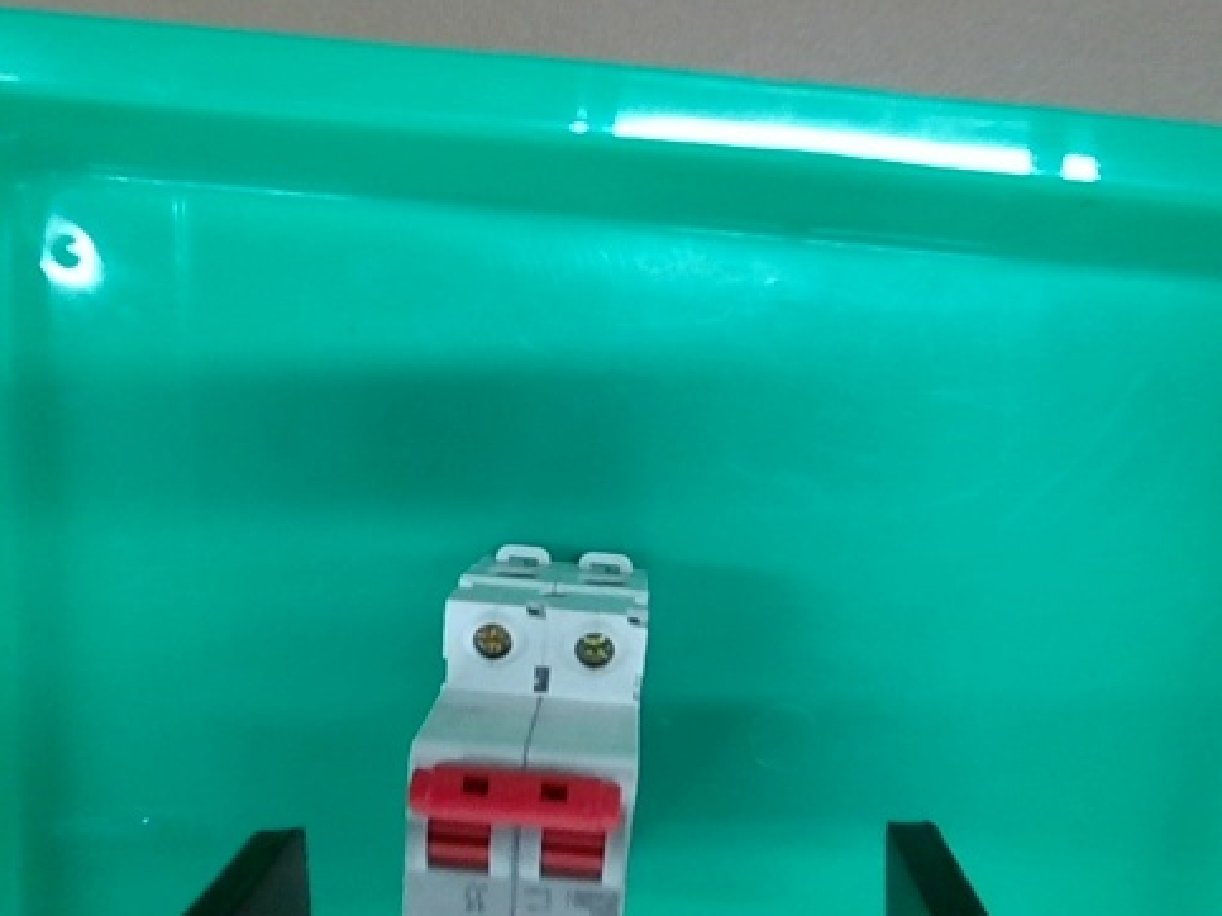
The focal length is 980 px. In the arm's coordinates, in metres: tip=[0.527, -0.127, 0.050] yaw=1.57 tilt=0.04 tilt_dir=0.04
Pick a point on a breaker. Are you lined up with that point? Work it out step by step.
Breaker: at (519, 818)
Spot straight below the gripper: (596, 843)
Gap right in the image ≈ -0.010 m
Gap up in the image ≈ 0.013 m
Image right, in the arm's axes = (cos(yaw), sin(yaw)) = (cos(1.57), sin(1.57)) = (0.001, 1.000)
Image up, in the arm's axes = (-sin(yaw), cos(yaw)) = (-1.000, 0.001)
Move = gap right × image right + gap up × image up = -0.010 × (0.001, 1.000) + 0.013 × (-1.000, 0.001) = (-0.013, -0.010) m
Target = tip + move = (0.527, -0.127) + (-0.013, -0.010) = (0.514, -0.137) m
Distance to move = √((-0.013)² + (-0.010)²) = 0.016 m
Lined up (within 0.02 m)? 0.016 < 0.02, so yes
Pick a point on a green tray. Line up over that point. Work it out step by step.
Green tray: at (603, 77)
Spot straight below the gripper: (596, 843)
Gap right in the image ≈ 0.003 m
Gap up in the image ≈ 0.127 m
Image right, in the arm's axes = (cos(yaw), sin(yaw)) = (cos(1.57), sin(1.57)) = (0.001, 1.000)
Image up, in the arm's axes = (-sin(yaw), cos(yaw)) = (-1.000, 0.001)
Move = gap right × image right + gap up × image up = 0.003 × (0.001, 1.000) + 0.127 × (-1.000, 0.001) = (-0.127, 0.003) m
Target = tip + move = (0.527, -0.127) + (-0.127, 0.003) = (0.400, -0.124) m
Distance to move = √((-0.127)² + 0.003²) = 0.127 m
Lined up before moving (within 0.02 m)? 0.127 ≥ 0.02, so no
